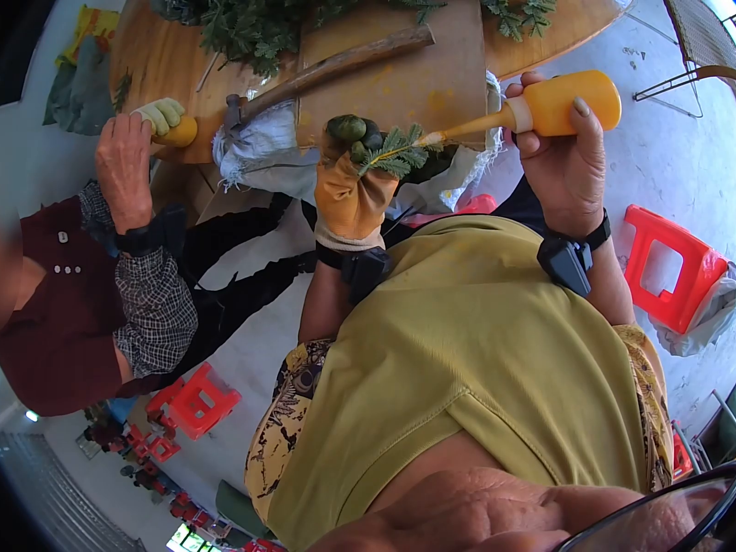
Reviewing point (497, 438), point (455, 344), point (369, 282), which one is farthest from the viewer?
point (369, 282)

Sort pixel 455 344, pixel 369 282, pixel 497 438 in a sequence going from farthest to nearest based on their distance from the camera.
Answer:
pixel 369 282 → pixel 455 344 → pixel 497 438

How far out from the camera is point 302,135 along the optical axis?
31.1cm

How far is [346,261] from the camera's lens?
314 mm

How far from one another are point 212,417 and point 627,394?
7.794ft

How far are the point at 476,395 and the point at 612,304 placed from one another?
204 millimetres

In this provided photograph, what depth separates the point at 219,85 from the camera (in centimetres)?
32.9

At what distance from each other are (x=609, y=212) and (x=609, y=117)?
1.013m

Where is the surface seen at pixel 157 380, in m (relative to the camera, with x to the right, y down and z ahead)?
(-0.465, 0.230, 0.465)

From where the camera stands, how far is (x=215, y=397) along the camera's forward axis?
5.952ft

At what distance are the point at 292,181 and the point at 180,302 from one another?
28.0 cm

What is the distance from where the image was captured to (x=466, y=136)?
0.838 ft

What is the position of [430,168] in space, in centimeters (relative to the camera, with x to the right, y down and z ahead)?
(14.5, -25.3, 62.1)

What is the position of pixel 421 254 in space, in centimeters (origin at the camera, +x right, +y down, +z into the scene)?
(6.4, -2.6, 33.4)

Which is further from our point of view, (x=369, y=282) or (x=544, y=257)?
(x=369, y=282)

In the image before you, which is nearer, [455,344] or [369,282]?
[455,344]

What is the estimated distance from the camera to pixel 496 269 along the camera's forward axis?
280mm

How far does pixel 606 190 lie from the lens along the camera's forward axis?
2.495 ft

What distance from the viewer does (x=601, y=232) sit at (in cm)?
20.2

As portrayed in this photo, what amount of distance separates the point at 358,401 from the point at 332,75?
1.077 ft

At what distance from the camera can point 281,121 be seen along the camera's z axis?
32.2cm

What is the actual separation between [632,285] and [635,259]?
0.097 m
